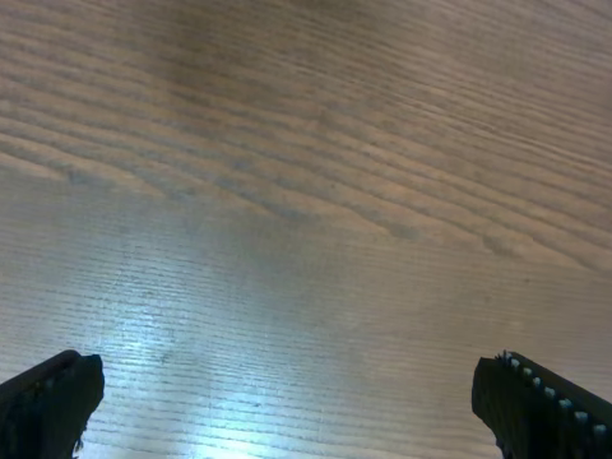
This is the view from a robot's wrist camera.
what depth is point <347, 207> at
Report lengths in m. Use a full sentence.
The camera sees point <347, 207> at a depth of 0.298 m.
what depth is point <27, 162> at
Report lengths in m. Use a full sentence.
The camera sees point <27, 162> at a depth of 0.246 m.
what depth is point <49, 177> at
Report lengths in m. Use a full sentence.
The camera sees point <49, 177> at a depth of 0.250 m.
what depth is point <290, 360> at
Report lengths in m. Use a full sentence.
The camera sees point <290, 360> at a depth of 0.302 m.
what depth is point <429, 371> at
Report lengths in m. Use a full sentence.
The camera sees point <429, 371> at a depth of 0.331 m.
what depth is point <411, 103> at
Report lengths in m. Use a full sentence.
The camera sees point <411, 103> at a depth of 0.300 m.
